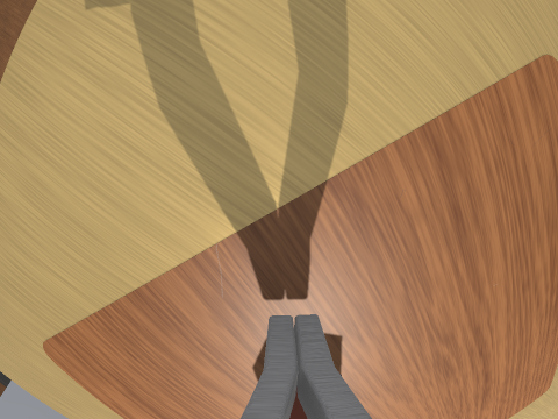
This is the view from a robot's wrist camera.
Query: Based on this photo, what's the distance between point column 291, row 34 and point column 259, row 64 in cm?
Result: ~1.5 cm
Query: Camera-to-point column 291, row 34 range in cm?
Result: ~8.9 cm
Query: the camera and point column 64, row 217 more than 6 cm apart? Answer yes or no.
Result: yes
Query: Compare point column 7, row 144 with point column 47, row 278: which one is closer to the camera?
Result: point column 7, row 144
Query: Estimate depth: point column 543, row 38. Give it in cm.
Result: ~8.6 cm
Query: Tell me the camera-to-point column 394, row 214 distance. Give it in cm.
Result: ~11.4 cm
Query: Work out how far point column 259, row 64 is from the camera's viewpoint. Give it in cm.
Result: ~9.3 cm
